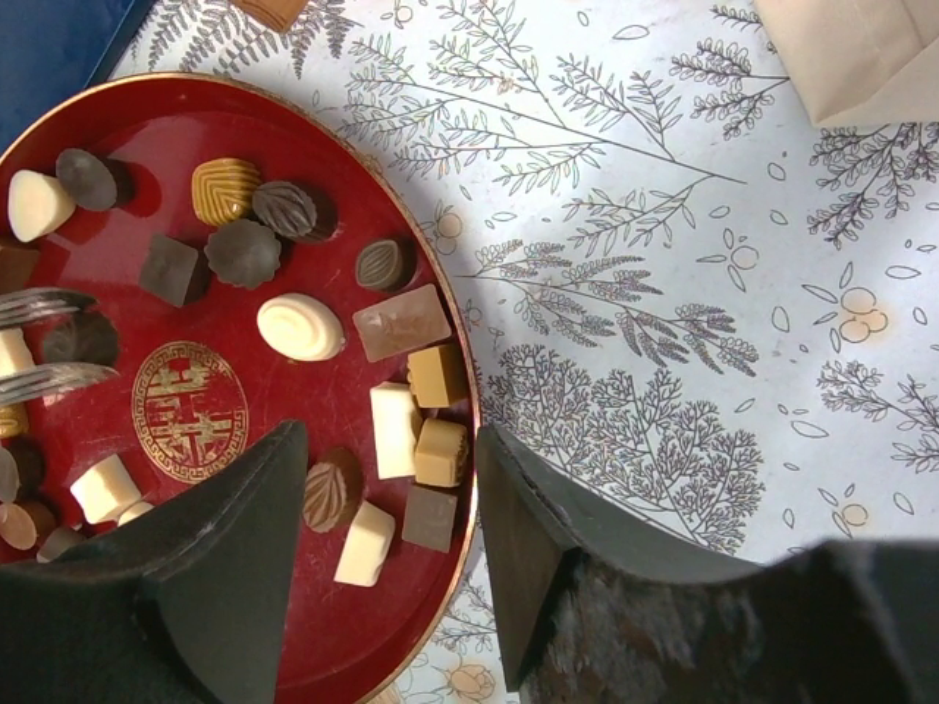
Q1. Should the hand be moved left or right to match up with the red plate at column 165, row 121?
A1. left

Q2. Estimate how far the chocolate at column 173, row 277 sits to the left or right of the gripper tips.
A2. left by 3.8 inches

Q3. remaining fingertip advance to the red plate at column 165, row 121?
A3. 7.5 inches

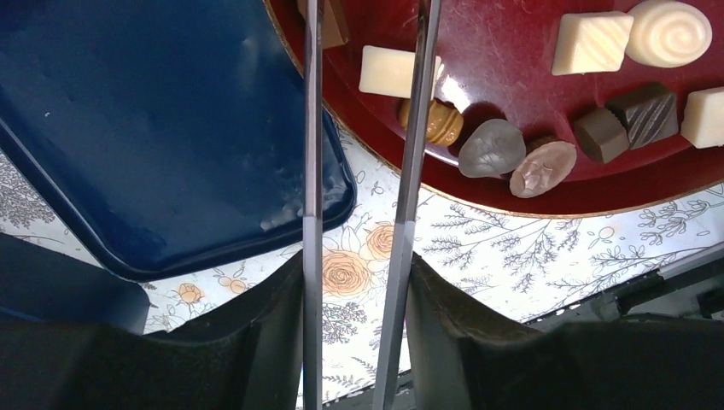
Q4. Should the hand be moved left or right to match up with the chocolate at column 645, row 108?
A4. right

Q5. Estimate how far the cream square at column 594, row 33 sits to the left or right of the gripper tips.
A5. right by 4.2 inches

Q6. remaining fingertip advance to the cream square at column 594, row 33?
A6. 3.3 inches

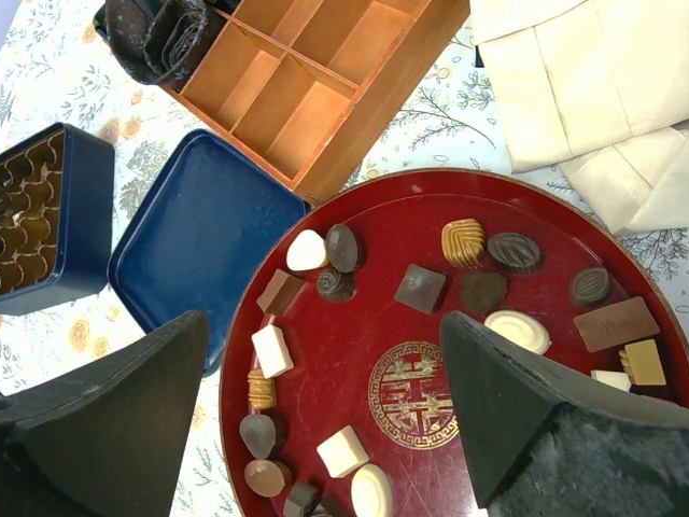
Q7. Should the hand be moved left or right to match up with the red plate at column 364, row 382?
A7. right

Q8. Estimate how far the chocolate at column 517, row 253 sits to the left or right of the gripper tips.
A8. right by 4.7 inches

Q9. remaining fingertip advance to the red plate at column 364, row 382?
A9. 2.6 inches

